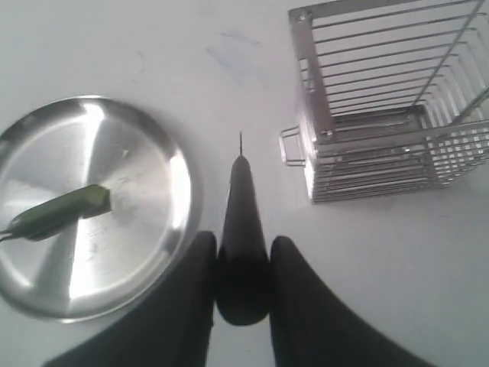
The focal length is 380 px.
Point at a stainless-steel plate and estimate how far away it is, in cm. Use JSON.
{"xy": [79, 274], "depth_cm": 42.5}
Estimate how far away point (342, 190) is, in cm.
40.3
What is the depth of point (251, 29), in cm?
50.3
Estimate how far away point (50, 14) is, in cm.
54.0
